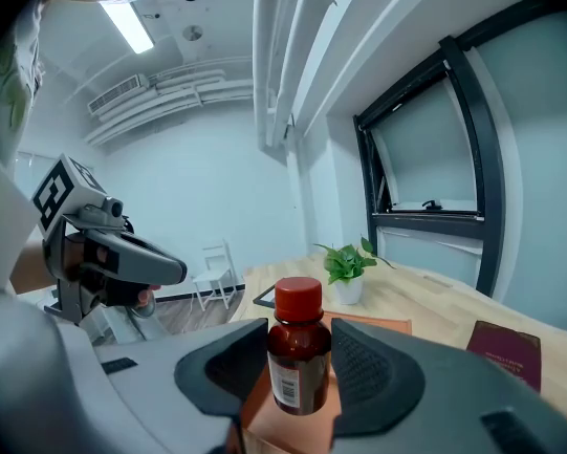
Looking through the camera, the spot at (253, 189) is about two hundred twenty centimetres away.
Looking through the camera, the spot at (339, 216) is about one hundred twenty-three centimetres away.
Looking through the camera, the small bottle at (298, 336) is about eight centimetres away.
Looking through the camera, the spot at (298, 172) is about one hundred eighty centimetres away.
Looking through the camera, the spot at (345, 186) is about one hundred twenty centimetres away.
Looking through the camera, the spot at (347, 242) is about one hundred twenty-four centimetres away.
Straight-line distance, the spot at (238, 117) to the spot at (347, 242): two hundred thirty centimetres.
Along the camera's viewing axis, the spot at (238, 117) is two hundred twelve centimetres out.
